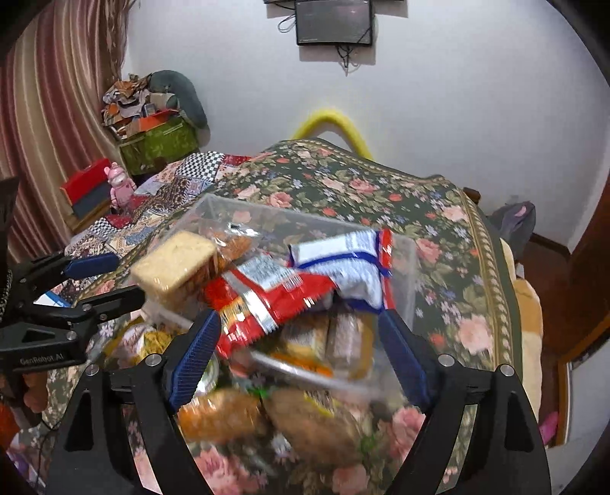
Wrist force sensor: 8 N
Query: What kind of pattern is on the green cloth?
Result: A floral pattern
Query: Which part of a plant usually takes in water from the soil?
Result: The roots
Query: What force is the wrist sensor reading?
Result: The wrist sensor is reading 8 N.
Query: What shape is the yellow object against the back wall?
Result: A curved arch
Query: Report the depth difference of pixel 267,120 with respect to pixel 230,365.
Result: 111.6 cm
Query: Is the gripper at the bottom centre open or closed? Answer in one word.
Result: Open
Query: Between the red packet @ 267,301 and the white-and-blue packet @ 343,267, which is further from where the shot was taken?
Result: the white-and-blue packet
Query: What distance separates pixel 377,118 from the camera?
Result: 111.6 cm
